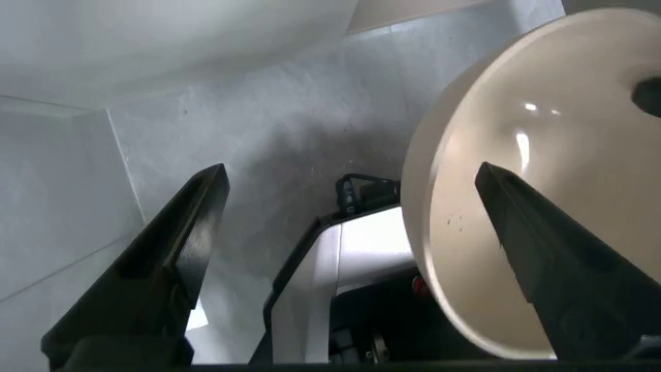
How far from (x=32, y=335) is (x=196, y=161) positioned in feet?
1.142

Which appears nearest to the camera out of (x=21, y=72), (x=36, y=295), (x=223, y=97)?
(x=21, y=72)

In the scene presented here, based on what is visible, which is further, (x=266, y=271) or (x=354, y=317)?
(x=266, y=271)

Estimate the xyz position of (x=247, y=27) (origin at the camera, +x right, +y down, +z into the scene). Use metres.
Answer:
(-0.082, -0.163, 0.336)

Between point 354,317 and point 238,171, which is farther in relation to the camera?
point 238,171

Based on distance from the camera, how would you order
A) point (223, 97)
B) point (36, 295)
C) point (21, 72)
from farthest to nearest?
point (223, 97)
point (36, 295)
point (21, 72)

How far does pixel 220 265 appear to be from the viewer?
2.257ft

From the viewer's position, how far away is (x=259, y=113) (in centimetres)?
63.7

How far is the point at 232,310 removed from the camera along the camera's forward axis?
71.3 cm

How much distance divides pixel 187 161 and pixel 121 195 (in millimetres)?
128

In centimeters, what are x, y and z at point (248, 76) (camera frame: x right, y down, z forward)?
(-15.0, -21.1, 62.4)

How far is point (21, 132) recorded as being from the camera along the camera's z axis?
0.421 m

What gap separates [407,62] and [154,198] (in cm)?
55.1

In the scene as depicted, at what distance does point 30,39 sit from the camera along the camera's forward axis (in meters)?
0.246

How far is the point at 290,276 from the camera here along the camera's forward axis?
0.460 m

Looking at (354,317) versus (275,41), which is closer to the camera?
(275,41)

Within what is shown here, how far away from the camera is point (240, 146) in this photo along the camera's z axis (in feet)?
2.117

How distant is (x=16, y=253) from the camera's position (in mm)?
389

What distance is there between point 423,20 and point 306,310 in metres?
0.564

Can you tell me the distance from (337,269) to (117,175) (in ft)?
1.437

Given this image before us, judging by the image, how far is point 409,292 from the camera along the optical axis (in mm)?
484

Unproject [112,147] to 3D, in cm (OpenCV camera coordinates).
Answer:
(-38.7, -7.8, 59.9)

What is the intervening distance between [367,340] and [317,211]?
26.3cm
